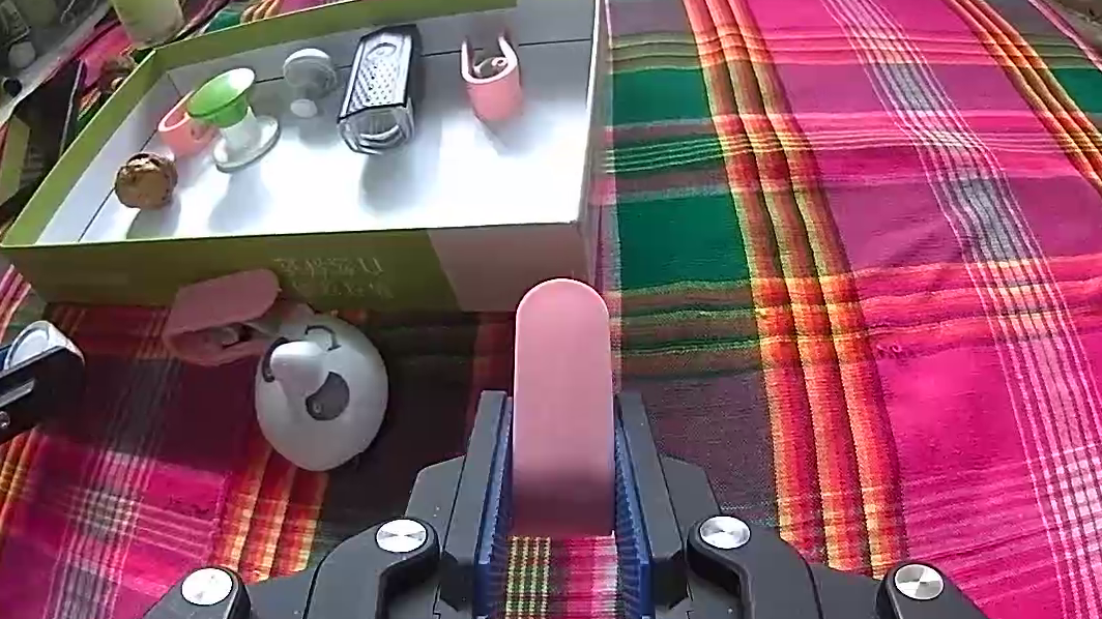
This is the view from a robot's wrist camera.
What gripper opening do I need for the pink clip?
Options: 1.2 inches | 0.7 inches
0.7 inches

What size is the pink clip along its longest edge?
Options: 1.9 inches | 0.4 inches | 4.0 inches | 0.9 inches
1.9 inches

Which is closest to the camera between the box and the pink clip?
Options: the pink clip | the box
the pink clip

